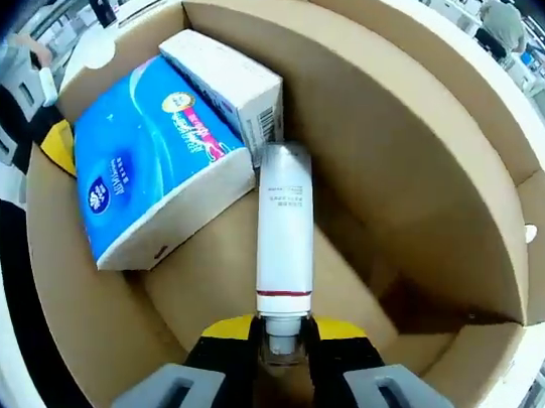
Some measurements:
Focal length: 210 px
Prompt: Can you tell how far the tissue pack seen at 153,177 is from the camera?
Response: 0.081 metres.

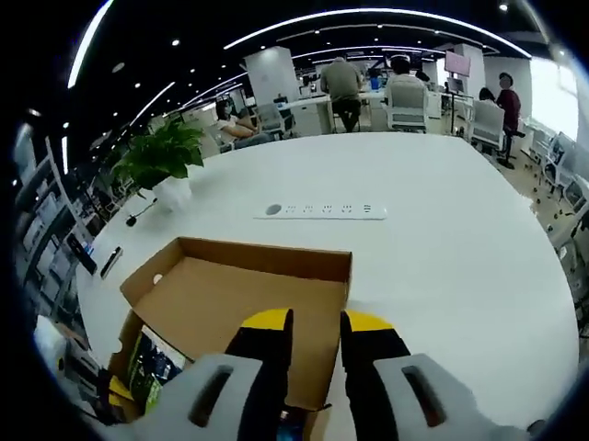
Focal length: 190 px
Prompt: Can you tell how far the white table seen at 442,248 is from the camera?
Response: 0.269 metres.

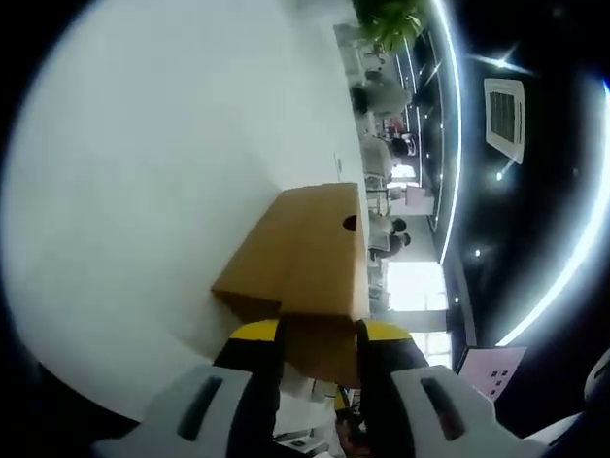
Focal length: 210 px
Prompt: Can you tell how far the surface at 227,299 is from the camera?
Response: 0.143 metres.

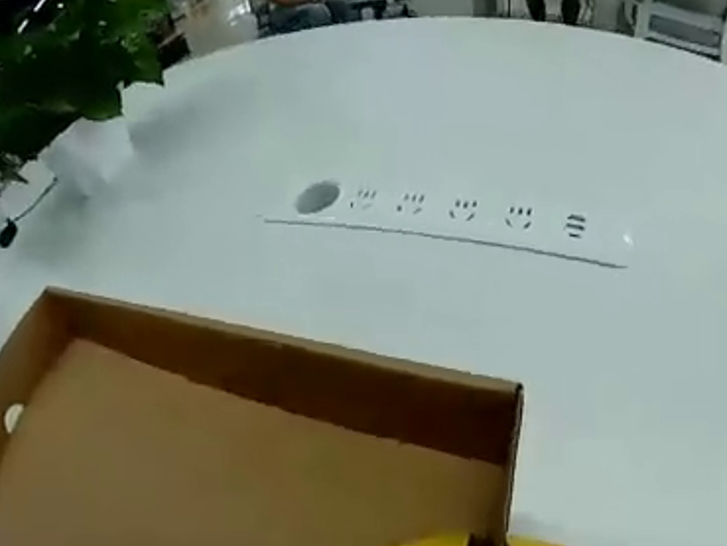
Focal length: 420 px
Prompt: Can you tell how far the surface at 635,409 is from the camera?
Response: 0.179 metres.

